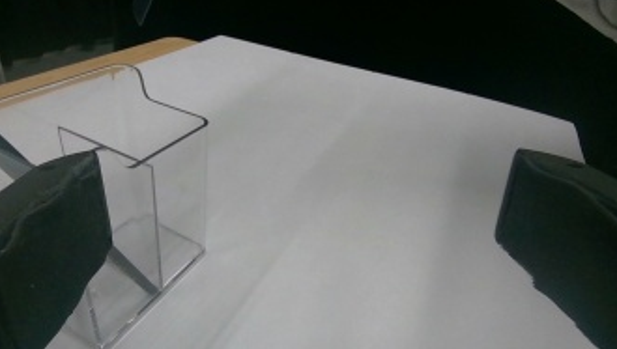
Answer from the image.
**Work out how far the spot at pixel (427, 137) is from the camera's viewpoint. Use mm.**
425 millimeters

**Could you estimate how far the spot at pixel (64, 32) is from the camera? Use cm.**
222.5 centimeters

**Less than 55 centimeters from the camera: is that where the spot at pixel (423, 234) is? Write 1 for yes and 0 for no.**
1

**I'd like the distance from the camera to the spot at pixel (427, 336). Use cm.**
21.7 centimeters

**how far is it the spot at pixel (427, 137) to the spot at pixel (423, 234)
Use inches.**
6.3 inches

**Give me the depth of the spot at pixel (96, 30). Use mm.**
2408 millimeters

